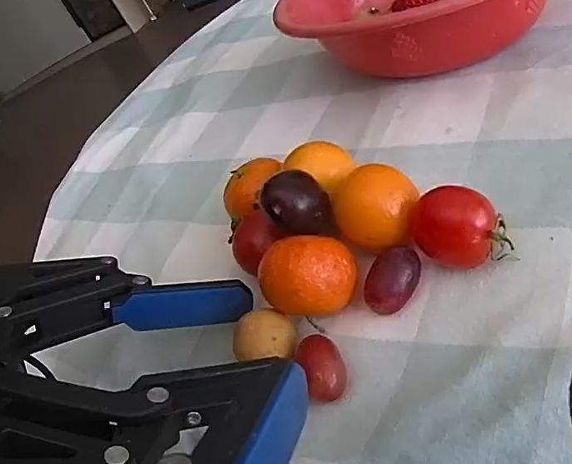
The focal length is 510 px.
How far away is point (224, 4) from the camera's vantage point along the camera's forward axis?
2419mm

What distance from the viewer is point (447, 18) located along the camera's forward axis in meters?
0.225

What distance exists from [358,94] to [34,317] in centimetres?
22.4

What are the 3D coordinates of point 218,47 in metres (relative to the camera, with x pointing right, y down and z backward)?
(-0.074, -0.178, -0.481)

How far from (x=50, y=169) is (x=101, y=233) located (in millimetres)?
2143

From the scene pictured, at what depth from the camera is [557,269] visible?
16.6 centimetres

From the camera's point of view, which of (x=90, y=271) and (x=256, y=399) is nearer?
(x=256, y=399)

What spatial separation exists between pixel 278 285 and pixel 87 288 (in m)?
0.081

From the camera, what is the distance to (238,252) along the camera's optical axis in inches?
9.19

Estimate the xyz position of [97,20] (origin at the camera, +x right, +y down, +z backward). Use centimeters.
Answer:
(-139.2, -141.2, -317.5)

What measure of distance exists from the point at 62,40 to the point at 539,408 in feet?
13.386

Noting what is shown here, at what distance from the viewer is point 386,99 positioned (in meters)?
0.290

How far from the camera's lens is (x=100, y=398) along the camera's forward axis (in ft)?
0.463

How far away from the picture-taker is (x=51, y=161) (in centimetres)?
231.2

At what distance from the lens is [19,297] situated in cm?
19.4

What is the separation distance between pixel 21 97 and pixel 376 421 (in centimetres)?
482.0

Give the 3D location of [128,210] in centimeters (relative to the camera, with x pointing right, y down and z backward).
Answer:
(-11.6, -1.5, -36.1)

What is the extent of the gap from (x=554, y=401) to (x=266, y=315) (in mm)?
112

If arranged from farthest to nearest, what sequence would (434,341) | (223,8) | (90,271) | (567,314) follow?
(223,8) → (90,271) → (434,341) → (567,314)

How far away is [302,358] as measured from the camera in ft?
0.609

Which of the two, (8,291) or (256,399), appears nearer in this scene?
(256,399)

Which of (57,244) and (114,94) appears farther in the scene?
(114,94)

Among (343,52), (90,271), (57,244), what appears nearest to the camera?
(90,271)
